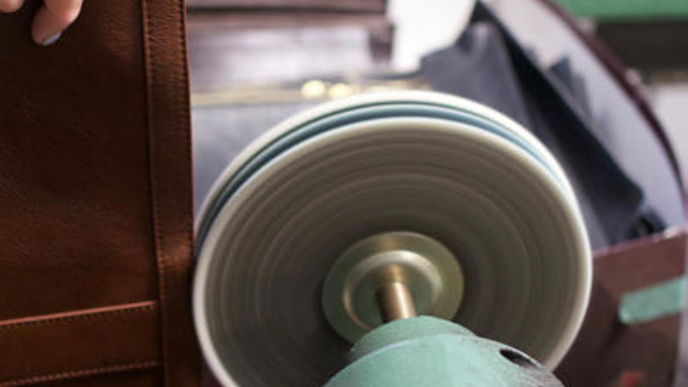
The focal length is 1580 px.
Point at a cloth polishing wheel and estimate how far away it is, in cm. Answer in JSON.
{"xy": [382, 234], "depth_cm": 83.4}
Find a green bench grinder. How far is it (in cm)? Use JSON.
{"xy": [406, 325], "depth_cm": 77.1}
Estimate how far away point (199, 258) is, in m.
0.80
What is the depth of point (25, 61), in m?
0.74
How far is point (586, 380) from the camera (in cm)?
103.2
